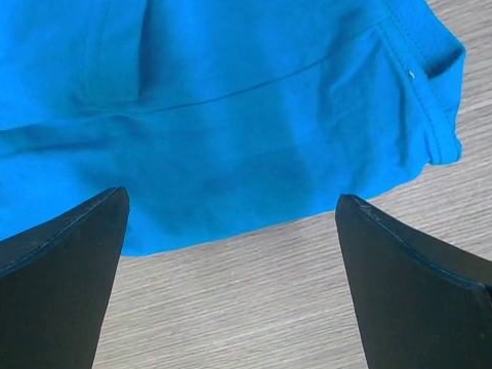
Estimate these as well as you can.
The blue t-shirt at pixel (246,67): nearer than 20 centimetres to the end effector's fingertips?
Answer: yes
